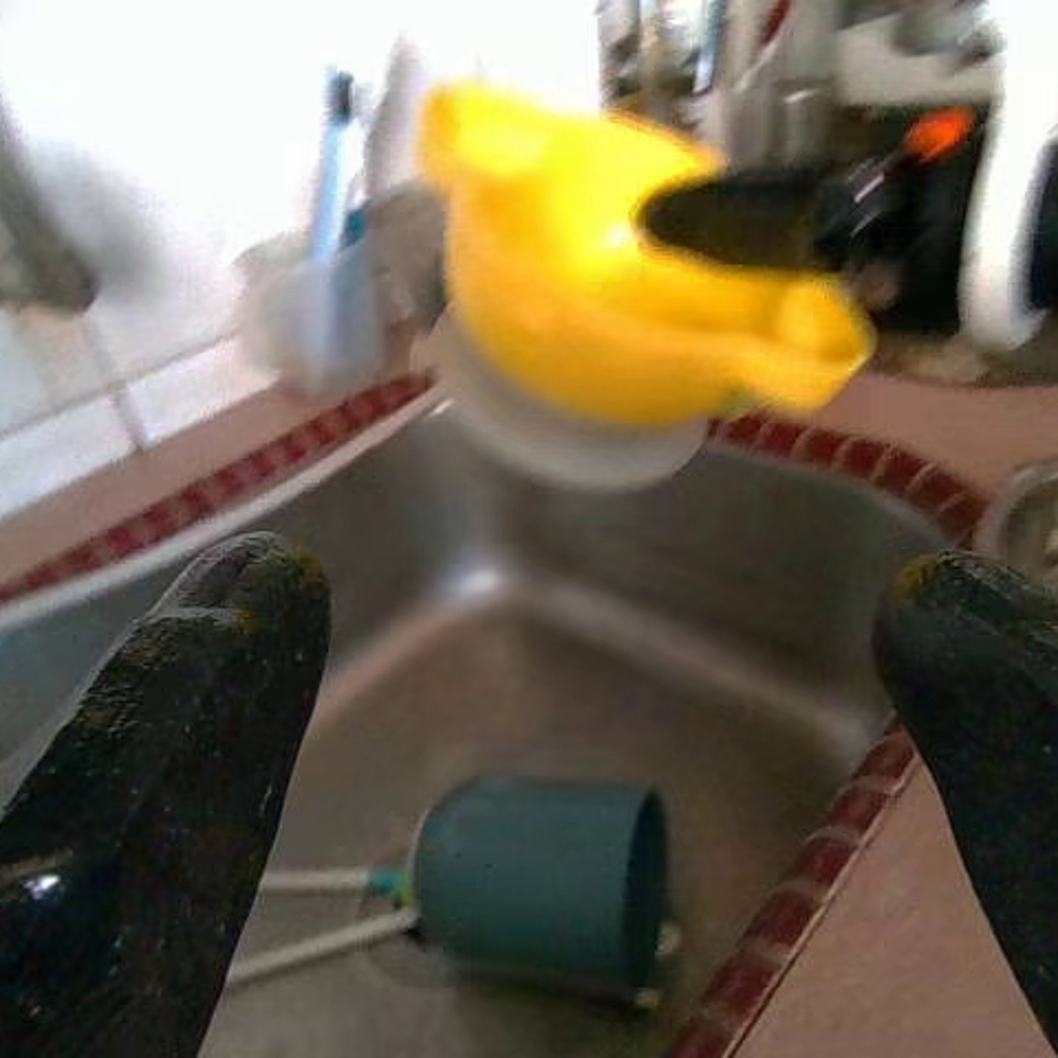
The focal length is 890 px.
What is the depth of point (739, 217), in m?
0.248
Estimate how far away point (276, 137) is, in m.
0.484
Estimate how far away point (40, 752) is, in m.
0.062
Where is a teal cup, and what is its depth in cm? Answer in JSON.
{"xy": [538, 876], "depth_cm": 33.3}
